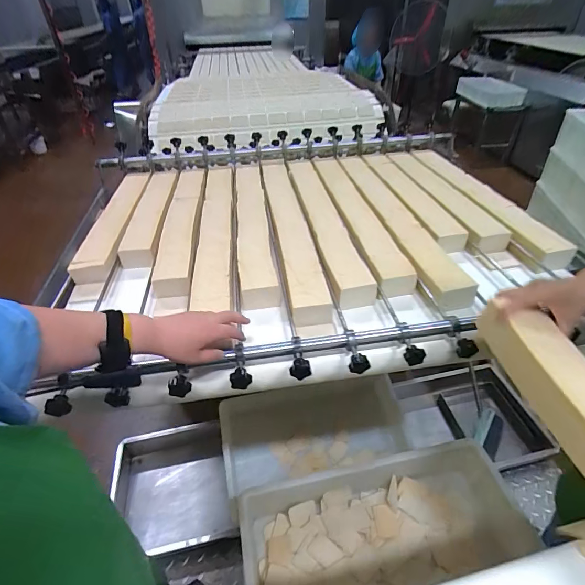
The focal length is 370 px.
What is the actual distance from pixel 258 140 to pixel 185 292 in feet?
2.467

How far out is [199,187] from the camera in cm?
111.8

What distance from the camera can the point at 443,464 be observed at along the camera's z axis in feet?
3.379

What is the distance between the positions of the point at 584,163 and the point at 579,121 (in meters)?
0.168

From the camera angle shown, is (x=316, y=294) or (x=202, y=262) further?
(x=202, y=262)

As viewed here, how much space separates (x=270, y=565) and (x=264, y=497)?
153 millimetres

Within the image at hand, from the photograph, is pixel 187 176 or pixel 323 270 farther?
pixel 187 176

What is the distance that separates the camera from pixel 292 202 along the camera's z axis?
1.070 meters

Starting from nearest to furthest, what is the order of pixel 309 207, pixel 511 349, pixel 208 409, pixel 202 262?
pixel 511 349, pixel 202 262, pixel 309 207, pixel 208 409

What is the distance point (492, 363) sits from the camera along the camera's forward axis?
159.5 cm

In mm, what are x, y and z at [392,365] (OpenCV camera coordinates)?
(188, 137, 692)

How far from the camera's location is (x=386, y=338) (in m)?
0.657

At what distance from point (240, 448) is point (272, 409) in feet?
0.676

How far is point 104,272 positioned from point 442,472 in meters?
1.038

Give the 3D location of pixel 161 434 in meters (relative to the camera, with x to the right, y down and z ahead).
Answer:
(-0.523, 0.569, 1.472)

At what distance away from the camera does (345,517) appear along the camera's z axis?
37.88 inches

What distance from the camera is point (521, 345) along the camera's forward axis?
48.9 centimetres

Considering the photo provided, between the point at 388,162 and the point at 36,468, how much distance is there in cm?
127.0

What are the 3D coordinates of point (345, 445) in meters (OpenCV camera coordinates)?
(0.205, 0.591, 1.419)

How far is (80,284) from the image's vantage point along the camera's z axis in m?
0.864

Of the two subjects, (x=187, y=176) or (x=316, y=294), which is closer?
(x=316, y=294)

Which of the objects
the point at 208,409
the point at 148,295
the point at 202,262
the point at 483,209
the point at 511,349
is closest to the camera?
the point at 511,349

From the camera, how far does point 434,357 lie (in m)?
0.700
